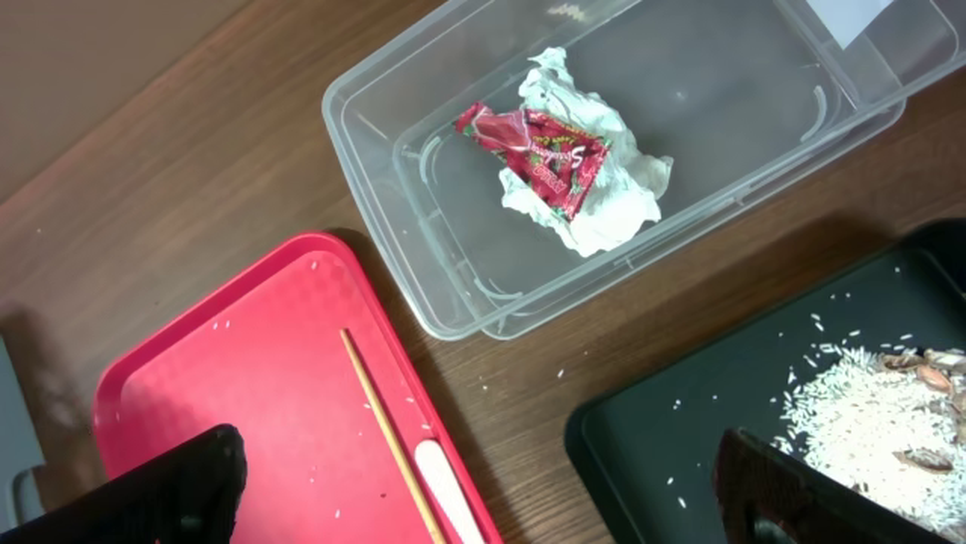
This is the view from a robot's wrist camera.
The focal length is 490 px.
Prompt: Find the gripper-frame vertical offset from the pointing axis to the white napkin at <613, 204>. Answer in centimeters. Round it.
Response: Go 2 centimeters down.

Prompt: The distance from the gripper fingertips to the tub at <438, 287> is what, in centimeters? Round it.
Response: My estimate: 23 centimeters.

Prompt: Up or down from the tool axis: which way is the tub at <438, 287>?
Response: To aim directly at the tub at <438, 287>, the end effector must shift, in its own frame, down.

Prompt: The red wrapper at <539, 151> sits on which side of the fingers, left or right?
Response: right

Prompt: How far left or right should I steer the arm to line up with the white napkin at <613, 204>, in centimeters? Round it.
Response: Best guess: 9 centimeters to the right.

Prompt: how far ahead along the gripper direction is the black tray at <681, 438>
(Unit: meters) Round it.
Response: 0.18 meters from the fingertips.

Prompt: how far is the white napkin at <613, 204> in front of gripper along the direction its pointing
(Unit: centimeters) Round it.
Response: 24 centimeters along the approach axis.

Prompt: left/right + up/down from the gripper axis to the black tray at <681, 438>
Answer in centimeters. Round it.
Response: Shift 14 centimeters to the right and 17 centimeters down.

